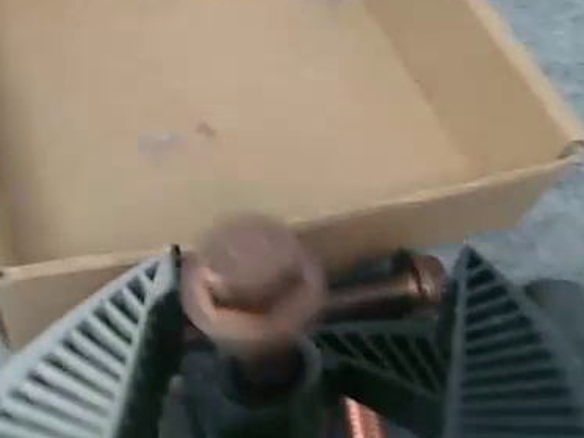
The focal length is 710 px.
the spot at pixel <440, 132> distance from lens: 10.4 in.
the spot at pixel <520, 2> distance from lens: 12.8 in.
the spot at pixel <497, 376> distance from lens: 3.8 in.
the spot at pixel <163, 124> distance from lens: 9.8 in.
the spot at pixel <179, 416> distance from lens: 6.8 in.
the spot at pixel <58, 363> distance from lens: 3.9 in.
sensor-to-spot at pixel <404, 294> distance: 7.7 in.
the spot at pixel <497, 376> / the spot at pixel <179, 416> distance: 3.8 in.
